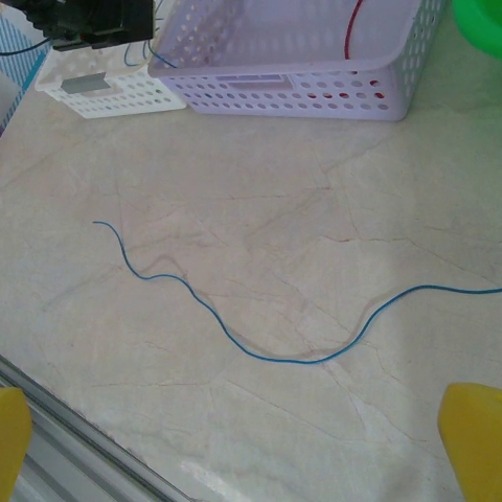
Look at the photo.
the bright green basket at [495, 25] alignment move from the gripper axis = 15.3 centimeters to the right / 8.6 centimeters up.
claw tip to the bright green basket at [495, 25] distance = 26.8 centimeters.
